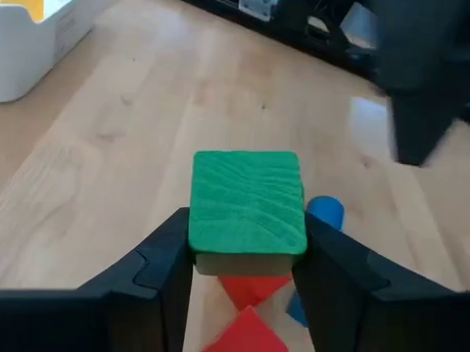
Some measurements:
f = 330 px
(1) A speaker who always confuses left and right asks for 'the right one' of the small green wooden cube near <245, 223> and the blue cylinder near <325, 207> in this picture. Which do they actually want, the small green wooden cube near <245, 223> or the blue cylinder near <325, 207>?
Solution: The small green wooden cube
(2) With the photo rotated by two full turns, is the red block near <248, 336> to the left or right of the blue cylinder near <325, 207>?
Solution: Left
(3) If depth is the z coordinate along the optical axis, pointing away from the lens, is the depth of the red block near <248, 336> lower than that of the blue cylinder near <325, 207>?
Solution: Yes
